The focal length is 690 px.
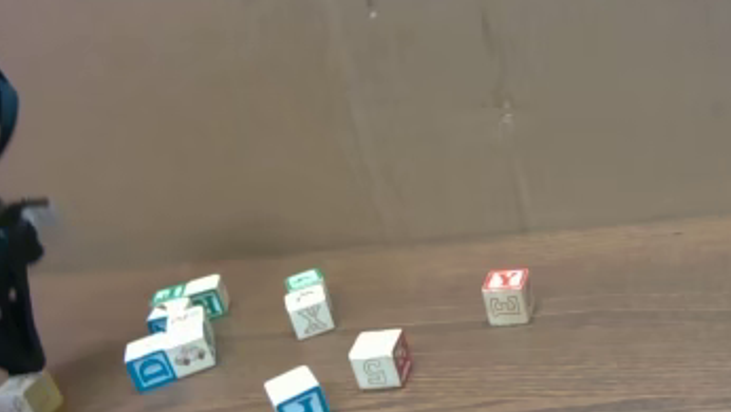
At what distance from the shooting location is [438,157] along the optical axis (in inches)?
25.53

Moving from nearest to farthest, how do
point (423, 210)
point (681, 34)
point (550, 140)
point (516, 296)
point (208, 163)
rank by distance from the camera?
point (516, 296) < point (681, 34) < point (550, 140) < point (423, 210) < point (208, 163)

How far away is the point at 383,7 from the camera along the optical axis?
61.5 centimetres

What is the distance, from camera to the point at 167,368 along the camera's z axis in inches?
21.70

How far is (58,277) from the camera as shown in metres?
0.895

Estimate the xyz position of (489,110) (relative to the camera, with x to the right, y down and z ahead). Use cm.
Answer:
(11.1, -8.4, 61.0)

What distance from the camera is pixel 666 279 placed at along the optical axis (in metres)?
0.481

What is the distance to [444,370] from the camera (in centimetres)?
45.8

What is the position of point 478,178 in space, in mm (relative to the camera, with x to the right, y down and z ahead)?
(107, -26, 638)

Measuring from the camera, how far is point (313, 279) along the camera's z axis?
1.928 feet

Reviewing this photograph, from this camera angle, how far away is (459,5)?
586 millimetres

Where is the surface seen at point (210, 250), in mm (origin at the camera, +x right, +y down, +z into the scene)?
(-173, 52, 817)

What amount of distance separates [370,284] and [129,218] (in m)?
0.361

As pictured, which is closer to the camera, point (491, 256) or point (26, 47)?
point (491, 256)

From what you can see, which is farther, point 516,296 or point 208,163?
point 208,163

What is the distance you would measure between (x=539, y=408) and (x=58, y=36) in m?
0.649

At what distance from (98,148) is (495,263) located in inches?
19.10

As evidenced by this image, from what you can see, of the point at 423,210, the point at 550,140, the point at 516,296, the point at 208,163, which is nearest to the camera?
the point at 516,296

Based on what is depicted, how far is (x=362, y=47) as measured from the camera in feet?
2.097

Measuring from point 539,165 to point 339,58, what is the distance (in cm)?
20.8

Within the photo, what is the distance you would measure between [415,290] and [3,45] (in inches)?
21.57

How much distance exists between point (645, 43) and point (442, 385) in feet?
1.043

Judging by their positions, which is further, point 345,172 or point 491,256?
point 345,172
